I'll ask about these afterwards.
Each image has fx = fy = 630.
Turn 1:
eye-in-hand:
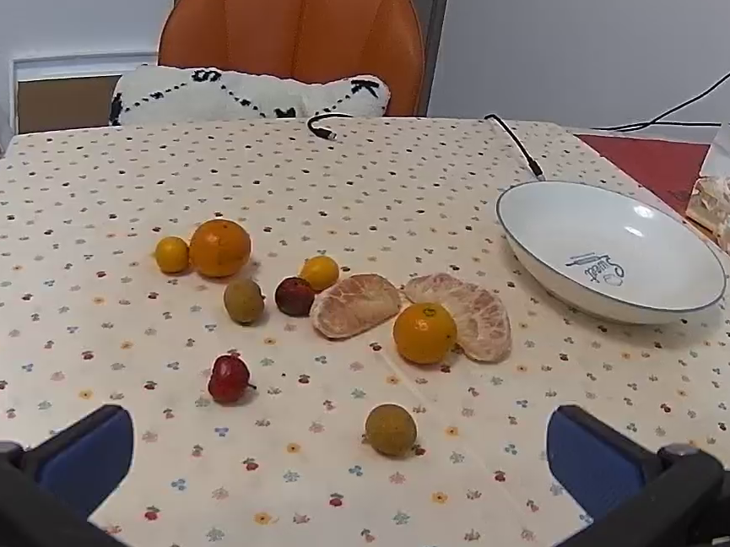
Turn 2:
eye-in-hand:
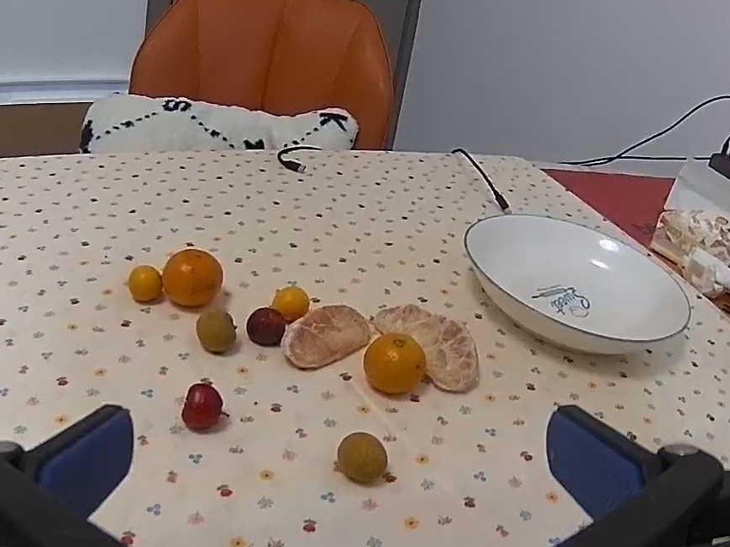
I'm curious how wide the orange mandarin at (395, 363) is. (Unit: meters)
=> 0.039
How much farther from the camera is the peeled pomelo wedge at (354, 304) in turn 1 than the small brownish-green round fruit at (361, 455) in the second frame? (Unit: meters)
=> 0.091
